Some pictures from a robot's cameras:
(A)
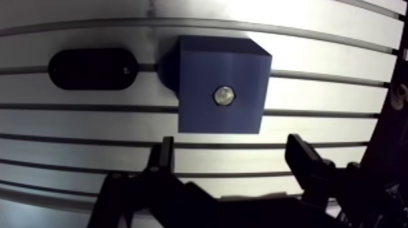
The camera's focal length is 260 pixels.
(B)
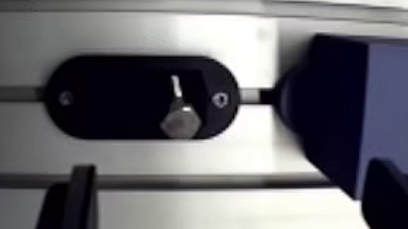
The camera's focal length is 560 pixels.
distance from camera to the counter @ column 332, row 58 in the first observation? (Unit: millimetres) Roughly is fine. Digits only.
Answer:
277
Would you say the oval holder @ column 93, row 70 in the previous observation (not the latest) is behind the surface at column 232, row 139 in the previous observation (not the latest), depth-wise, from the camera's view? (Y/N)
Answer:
N
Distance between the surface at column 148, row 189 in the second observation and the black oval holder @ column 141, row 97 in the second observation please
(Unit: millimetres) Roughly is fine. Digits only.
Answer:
59
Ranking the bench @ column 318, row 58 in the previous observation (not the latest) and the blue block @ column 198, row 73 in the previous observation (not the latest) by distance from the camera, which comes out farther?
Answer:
bench
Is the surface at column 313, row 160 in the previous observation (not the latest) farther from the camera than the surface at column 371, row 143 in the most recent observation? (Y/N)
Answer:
N
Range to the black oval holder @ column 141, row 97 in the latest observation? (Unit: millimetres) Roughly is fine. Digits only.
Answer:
288
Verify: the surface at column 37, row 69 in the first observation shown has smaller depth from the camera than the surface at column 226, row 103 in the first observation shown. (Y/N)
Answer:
N
